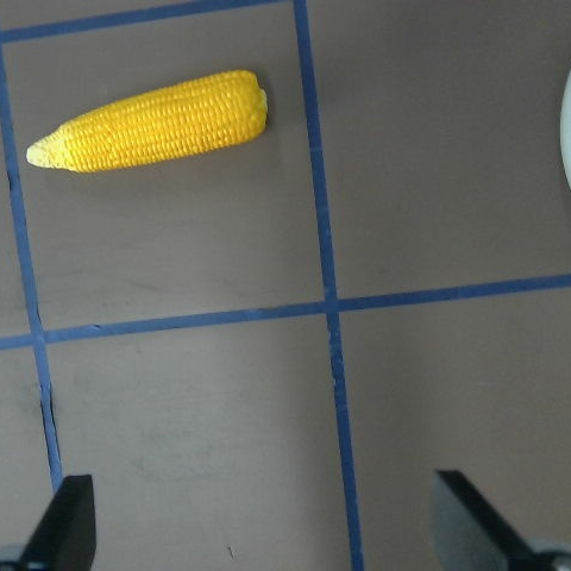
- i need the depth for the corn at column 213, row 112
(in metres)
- Roughly 0.380 m.
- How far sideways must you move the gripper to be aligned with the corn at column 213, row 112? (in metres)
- Approximately 0.014 m to the left.
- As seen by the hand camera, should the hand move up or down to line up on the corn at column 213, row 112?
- Shift up, then it points at the corn at column 213, row 112.
